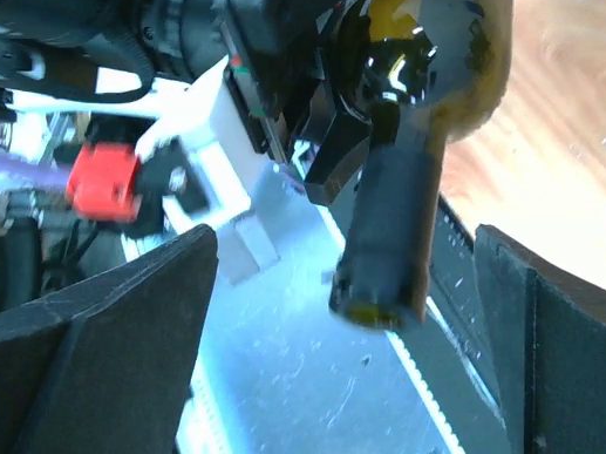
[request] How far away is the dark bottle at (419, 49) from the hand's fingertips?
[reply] The gap is 79 millimeters.
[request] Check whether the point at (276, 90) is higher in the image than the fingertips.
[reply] Yes.
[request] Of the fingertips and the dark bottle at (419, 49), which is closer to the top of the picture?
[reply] The dark bottle at (419, 49) is nearer the top of the picture than the fingertips.
